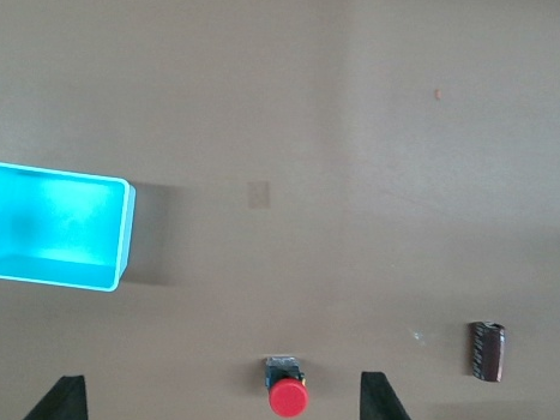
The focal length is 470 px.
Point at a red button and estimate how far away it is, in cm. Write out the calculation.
Pixel: (288, 396)
Endpoints: (269, 397), (308, 397)
Span in the image = 308 - 269 = 39 px
Real span ≈ 4.0 cm
Distance from the camera = focal length · real span / span in the image = 470 · 4.0 / 39 = 48.2 cm
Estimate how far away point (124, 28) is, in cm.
49.7
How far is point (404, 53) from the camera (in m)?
0.518
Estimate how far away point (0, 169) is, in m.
0.449
